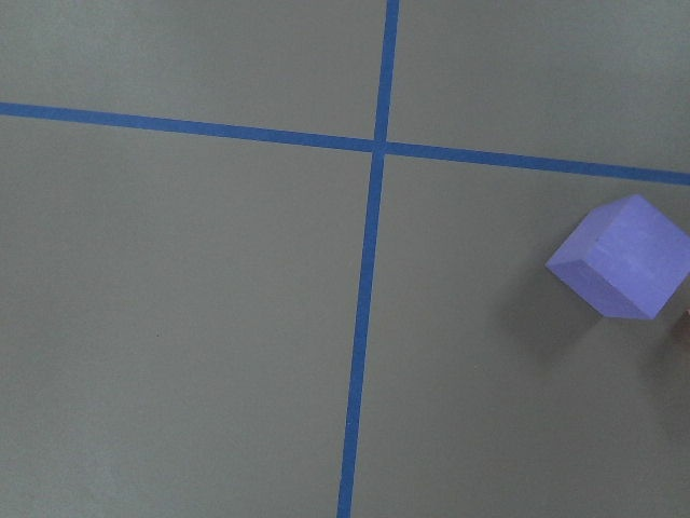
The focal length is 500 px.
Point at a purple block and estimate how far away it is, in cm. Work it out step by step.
Location: (622, 256)
Edges: (581, 222), (670, 297)
Apparent size = √((670 - 581)² + (297 - 222)²) = 116 px
Actual size ≈ 8.0 cm
Depth = focal length × actual size / apparent size = 500 × 8.0 / 116 = 34.5 cm
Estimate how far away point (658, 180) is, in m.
0.39
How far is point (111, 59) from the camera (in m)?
0.39
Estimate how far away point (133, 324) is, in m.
0.38
